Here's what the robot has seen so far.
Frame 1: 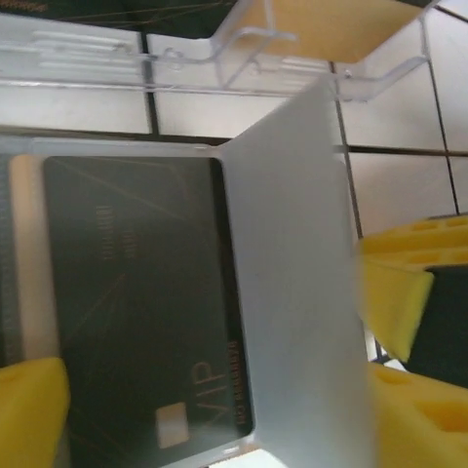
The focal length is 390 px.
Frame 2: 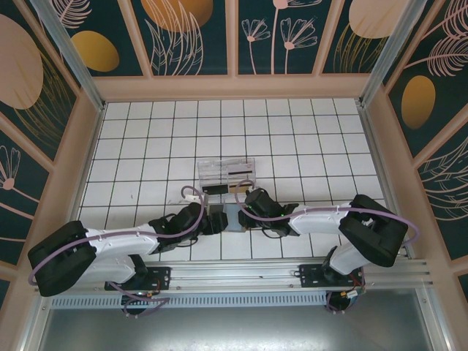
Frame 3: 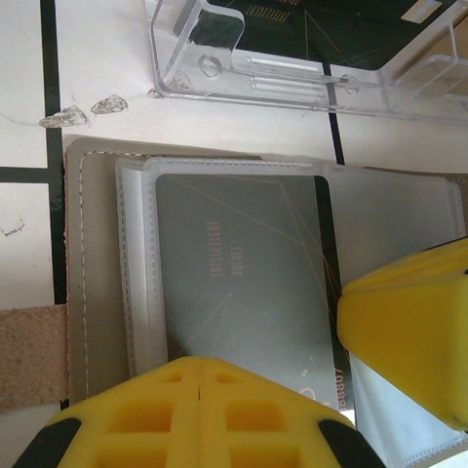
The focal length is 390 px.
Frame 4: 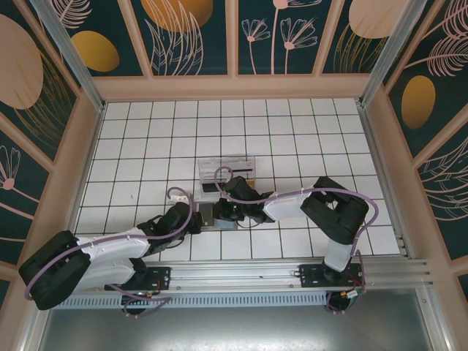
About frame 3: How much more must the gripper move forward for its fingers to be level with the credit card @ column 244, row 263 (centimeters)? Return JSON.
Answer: {"answer_cm": 2.1}
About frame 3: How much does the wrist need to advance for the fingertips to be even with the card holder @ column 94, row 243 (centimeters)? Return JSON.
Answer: {"answer_cm": 1.8}
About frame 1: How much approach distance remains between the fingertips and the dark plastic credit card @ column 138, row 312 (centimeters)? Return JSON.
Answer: {"answer_cm": 1.7}
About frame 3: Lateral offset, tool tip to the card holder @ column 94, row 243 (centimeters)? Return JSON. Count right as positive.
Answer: {"right_cm": -2.7}
